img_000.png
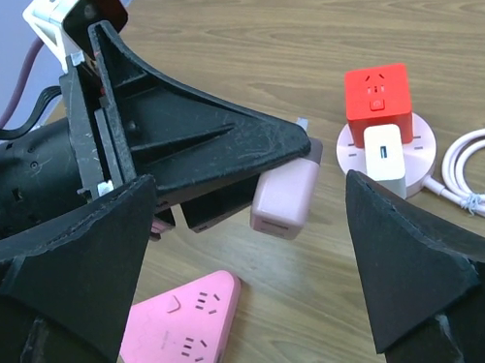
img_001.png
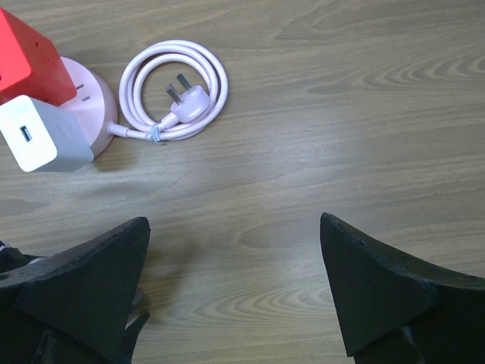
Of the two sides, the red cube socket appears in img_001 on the left.
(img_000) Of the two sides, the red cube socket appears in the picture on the right.
